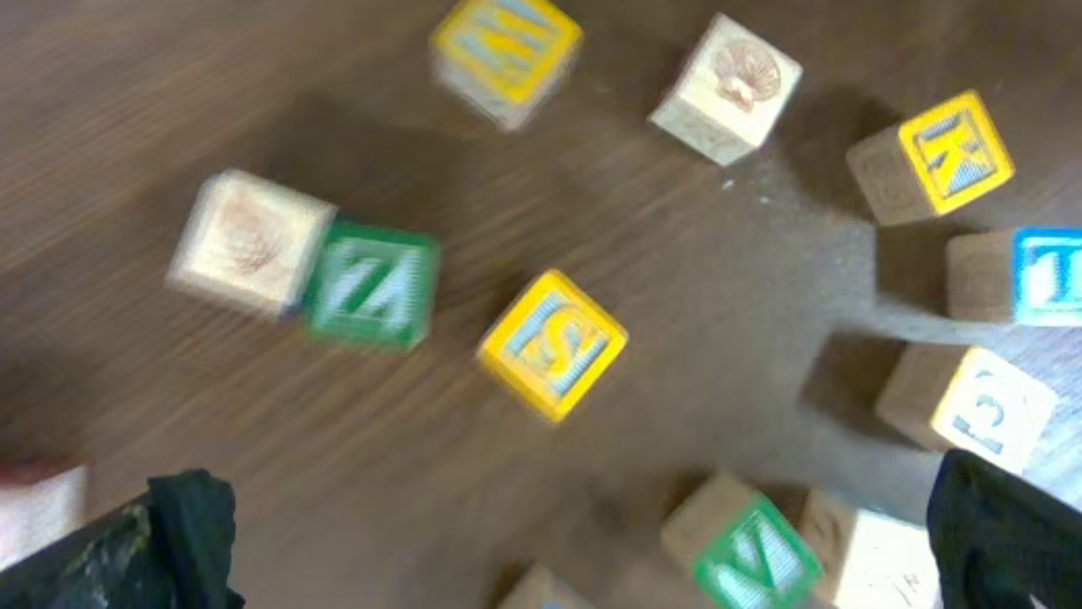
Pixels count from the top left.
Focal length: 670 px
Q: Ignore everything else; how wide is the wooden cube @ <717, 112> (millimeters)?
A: 32 millimeters.
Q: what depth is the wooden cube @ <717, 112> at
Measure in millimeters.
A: 207 millimeters.
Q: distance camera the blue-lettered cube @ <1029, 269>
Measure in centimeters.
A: 21.6 centimeters.
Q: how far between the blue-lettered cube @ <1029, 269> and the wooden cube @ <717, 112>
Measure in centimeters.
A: 11.5 centimeters.
